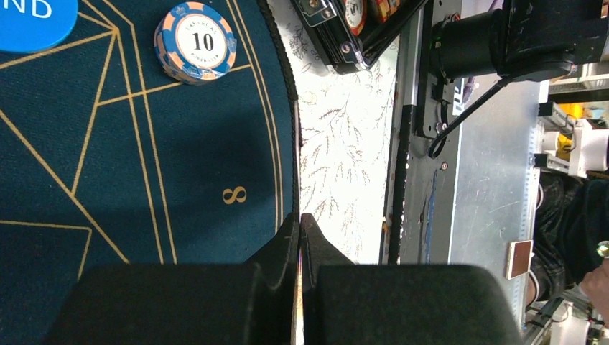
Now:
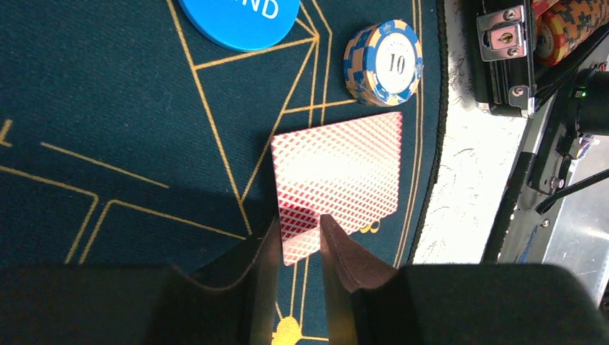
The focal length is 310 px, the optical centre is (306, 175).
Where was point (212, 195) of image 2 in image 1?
[34, 192]
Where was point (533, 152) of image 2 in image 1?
[412, 104]
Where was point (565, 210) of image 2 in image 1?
[464, 152]
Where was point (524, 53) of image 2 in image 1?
[334, 13]
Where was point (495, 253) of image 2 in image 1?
[399, 202]
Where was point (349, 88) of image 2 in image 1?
[167, 72]
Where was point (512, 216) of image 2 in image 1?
[407, 165]
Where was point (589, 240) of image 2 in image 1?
[501, 175]
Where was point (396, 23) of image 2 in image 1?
[189, 5]
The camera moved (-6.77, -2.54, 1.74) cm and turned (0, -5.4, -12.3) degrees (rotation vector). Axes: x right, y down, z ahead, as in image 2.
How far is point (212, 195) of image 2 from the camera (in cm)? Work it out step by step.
Same point in image 1: (34, 192)
Lens distortion: small
Without the rotation = (34, 192) rotated by (0, 5.4, 12.3) degrees = (84, 140)
Shift in x = 84 − 212 = -128 px
Pixels from centre = 84 − 306 = -222 px
Depth = (focal length × move right − pixels from centre × move ahead) / shift = (310 × (-6.77) − (-222) × 1.74) / (-128) = (-2098.7 − (-386.28)) / (-128) = -1712.42 / (-128) = 13.4 cm
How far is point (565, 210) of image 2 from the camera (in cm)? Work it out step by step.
Same point in image 1: (464, 152)
Lens distortion: small
Without the rotation = (464, 152) rotated by (0, 5.4, 12.3) degrees = (504, 190)
Shift in x = 504 − 565 = -61 px
Pixels from centre = 504 − 306 = 198 px
Depth = (focal length × move right − pixels from centre × move ahead) / shift = (310 × (-6.77) − 198 × 1.74) / (-61) = (-2098.7 − 344.52) / (-61) = -2443.22 / (-61) = 40.1 cm
